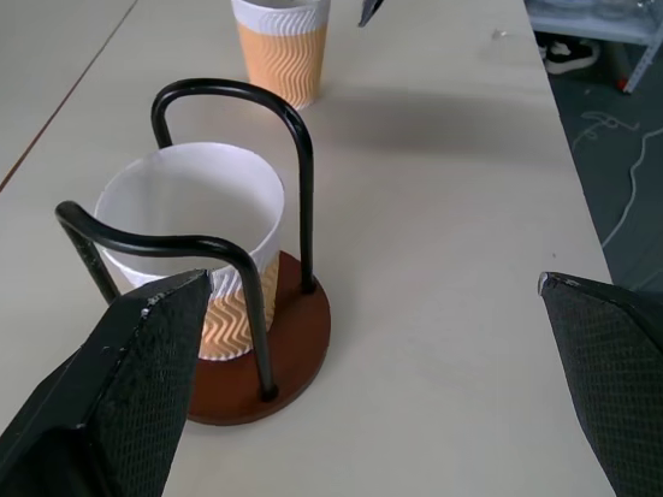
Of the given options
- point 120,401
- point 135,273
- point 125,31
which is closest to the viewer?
point 120,401

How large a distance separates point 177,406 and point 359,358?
0.544 feet

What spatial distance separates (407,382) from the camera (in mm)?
233

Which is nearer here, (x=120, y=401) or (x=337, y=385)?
(x=120, y=401)

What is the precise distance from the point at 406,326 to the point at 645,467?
0.18 metres

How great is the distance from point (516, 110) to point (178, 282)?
0.35m

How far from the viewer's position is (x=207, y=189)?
20.6cm

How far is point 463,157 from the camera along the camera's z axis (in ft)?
1.10

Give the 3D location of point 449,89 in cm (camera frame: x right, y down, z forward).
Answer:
(9.5, -12.9, 38.4)

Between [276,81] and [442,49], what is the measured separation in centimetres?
17.3

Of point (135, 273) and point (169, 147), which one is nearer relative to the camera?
point (135, 273)

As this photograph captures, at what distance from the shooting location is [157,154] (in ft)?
0.64

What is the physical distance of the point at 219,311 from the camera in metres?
0.18

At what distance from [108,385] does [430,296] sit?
0.720 ft

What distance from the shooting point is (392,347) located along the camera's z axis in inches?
9.59

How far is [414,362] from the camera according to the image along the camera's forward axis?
23.9cm

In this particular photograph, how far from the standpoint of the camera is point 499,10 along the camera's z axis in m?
0.47

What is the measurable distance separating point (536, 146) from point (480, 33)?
15.8 centimetres

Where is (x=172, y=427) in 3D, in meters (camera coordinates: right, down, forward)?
(-0.027, 0.030, 0.079)

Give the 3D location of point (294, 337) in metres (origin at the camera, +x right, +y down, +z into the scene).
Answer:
(-0.018, 0.044, 0.234)

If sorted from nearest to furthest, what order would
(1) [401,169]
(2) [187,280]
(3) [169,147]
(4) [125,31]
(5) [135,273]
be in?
(2) [187,280] < (5) [135,273] < (3) [169,147] < (1) [401,169] < (4) [125,31]

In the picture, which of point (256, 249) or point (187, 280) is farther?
point (256, 249)

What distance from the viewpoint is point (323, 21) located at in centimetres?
31.4
